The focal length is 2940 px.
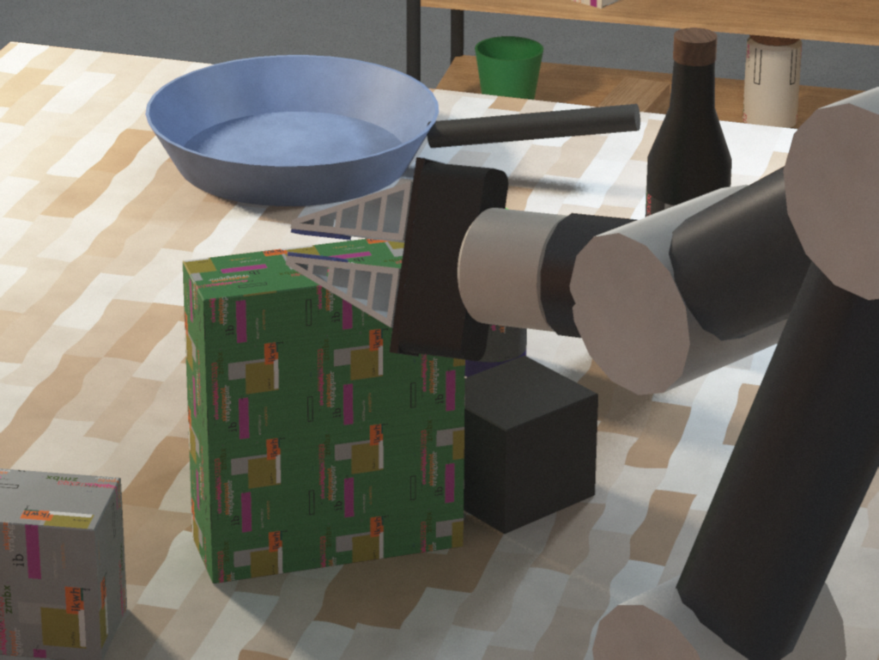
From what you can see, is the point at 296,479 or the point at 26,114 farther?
the point at 26,114

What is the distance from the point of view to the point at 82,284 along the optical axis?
7.232ft

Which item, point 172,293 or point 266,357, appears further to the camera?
point 172,293

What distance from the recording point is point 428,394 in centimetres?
180.7

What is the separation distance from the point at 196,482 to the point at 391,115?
2.299 ft

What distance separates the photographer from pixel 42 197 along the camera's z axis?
234.9cm

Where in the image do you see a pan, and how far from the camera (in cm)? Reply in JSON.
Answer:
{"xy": [326, 127], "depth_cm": 247.1}

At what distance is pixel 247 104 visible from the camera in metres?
2.49

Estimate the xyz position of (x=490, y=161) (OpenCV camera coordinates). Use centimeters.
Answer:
(4.2, -13.8, 241.8)

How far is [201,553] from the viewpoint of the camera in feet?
6.06

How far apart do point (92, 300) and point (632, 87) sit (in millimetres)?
1600

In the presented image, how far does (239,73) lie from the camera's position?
249.4 centimetres

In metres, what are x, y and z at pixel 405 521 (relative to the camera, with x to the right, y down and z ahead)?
(-0.021, 0.120, 1.842)

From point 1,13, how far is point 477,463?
3231 millimetres

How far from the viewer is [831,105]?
1205 millimetres

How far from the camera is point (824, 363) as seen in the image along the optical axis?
4.158 feet

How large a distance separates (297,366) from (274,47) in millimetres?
3091

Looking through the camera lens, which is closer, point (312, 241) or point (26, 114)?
point (312, 241)
